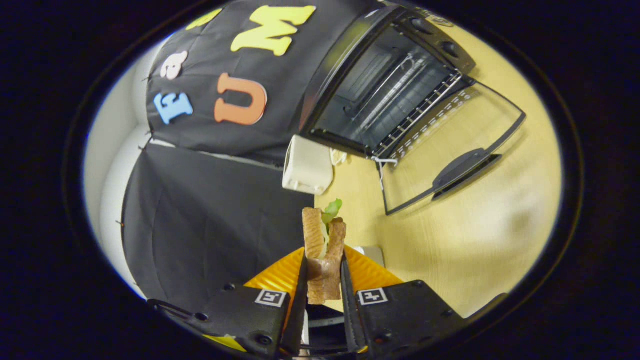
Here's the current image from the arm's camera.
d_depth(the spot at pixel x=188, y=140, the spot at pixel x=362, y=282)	65.1cm.
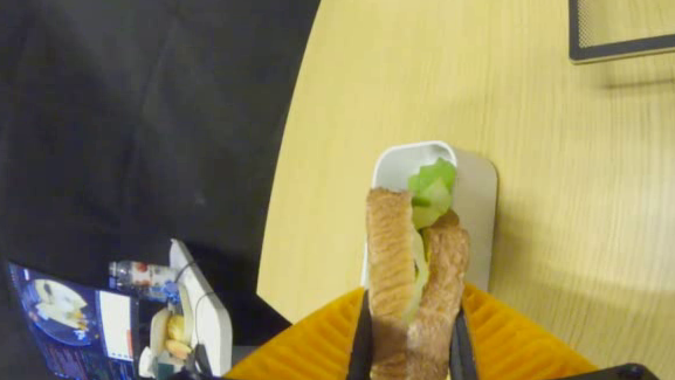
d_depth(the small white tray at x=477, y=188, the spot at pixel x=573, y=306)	4.7cm.
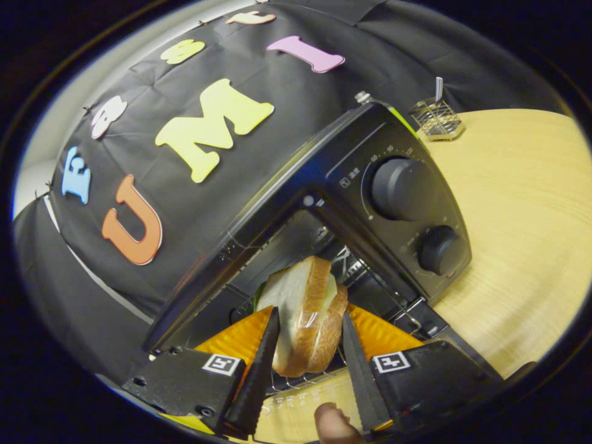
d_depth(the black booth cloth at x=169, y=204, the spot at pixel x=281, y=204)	44.1cm.
